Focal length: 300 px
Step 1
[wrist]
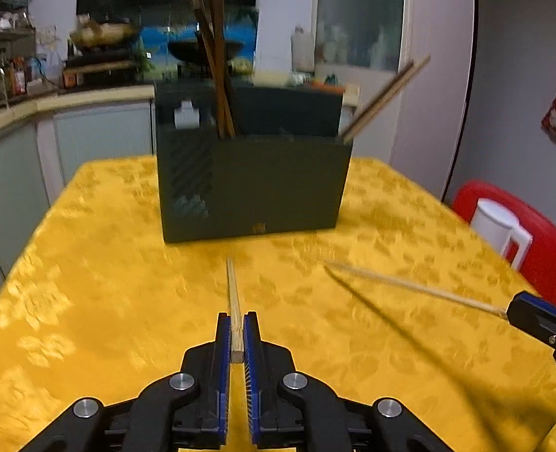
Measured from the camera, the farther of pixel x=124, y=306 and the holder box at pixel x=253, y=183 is the holder box at pixel x=253, y=183.
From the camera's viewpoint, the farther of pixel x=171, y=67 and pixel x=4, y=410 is pixel x=171, y=67.
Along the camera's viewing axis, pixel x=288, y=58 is 145.3 centimetres out.
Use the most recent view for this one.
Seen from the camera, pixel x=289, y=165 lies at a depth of 31.0 centimetres.
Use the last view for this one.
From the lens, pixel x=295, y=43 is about 135.8 centimetres away.
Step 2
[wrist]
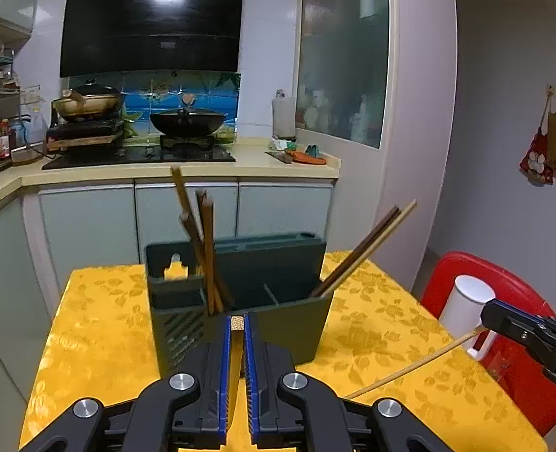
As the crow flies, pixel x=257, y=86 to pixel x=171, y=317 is 145.9 centimetres.
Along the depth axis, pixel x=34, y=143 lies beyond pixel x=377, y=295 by 46.2 centimetres.
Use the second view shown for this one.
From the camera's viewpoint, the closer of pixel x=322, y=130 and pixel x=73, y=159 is pixel x=73, y=159.
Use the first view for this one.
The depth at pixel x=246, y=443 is 14.6 centimetres.
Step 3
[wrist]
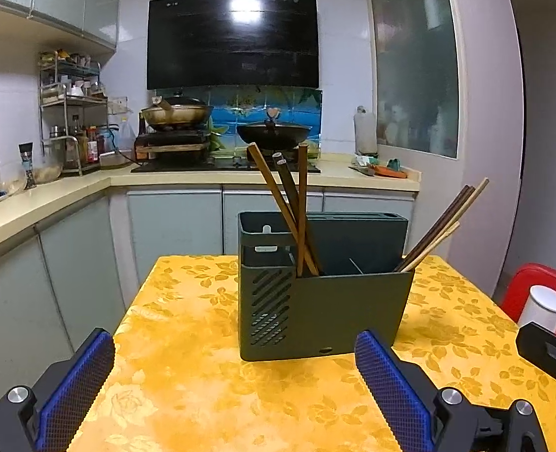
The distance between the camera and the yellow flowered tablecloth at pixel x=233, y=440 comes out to 22.9 centimetres.
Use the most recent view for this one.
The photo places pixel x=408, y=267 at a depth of 34.3 centimetres.
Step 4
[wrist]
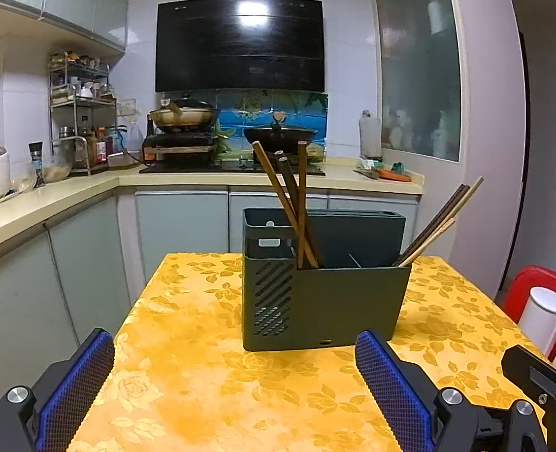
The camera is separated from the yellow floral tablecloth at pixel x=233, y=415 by 25.7 centimetres.
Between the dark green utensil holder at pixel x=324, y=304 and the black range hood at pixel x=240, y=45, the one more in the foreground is the dark green utensil holder.
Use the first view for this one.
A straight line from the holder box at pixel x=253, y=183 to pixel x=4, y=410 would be 30.1 centimetres long.
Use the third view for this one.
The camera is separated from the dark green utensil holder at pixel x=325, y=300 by 32.6 centimetres.
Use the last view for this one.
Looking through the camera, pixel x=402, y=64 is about 121.3 centimetres away.
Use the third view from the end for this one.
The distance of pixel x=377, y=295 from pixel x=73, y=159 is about 114.6 centimetres.
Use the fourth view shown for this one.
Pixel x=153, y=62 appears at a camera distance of 140.6 centimetres.
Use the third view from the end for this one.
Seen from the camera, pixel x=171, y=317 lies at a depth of 27.0 centimetres.
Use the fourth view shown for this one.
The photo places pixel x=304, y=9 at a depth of 126.3 centimetres.
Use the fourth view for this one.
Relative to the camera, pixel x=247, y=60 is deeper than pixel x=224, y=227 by 20.6 centimetres.
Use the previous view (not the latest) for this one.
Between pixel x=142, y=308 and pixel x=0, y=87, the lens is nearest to pixel x=142, y=308.
